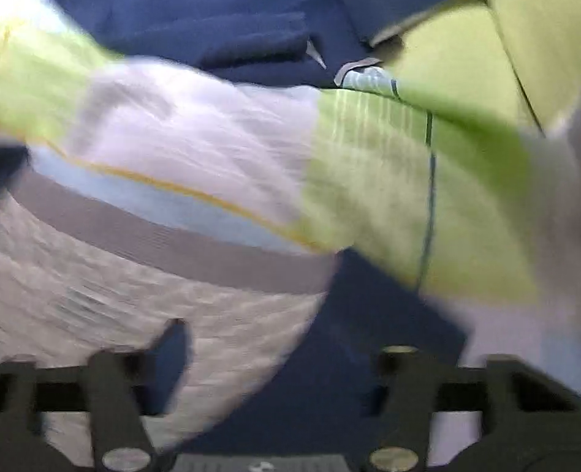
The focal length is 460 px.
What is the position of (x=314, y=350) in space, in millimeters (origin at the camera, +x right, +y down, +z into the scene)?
(10, 48, 186)

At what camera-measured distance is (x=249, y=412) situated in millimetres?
174

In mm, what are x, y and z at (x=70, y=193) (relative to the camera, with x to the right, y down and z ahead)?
(-103, -20, 196)

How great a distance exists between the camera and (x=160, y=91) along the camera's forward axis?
0.229 m

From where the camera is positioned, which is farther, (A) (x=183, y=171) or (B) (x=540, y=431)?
(A) (x=183, y=171)

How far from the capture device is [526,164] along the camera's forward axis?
21.2 centimetres

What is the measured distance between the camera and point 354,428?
0.576ft

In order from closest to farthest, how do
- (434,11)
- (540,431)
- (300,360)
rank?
(540,431) → (300,360) → (434,11)

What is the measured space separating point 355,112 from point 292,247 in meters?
0.085

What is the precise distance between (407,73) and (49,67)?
21.8 centimetres

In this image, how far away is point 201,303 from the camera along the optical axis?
18.5 cm

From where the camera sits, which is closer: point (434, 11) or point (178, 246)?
point (178, 246)

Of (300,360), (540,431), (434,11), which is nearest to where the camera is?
(540,431)

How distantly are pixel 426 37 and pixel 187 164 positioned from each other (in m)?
0.193

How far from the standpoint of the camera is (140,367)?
0.278 feet

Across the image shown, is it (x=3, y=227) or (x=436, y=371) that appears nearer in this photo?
(x=436, y=371)

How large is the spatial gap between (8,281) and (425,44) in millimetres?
288

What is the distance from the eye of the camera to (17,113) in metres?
0.210

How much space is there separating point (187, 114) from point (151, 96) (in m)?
0.024

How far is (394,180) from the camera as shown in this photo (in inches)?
8.47

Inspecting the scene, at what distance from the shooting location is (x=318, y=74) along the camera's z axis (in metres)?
0.259

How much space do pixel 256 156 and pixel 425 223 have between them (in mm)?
86

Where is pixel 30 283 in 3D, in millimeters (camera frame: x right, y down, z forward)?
(-116, 21, 180)
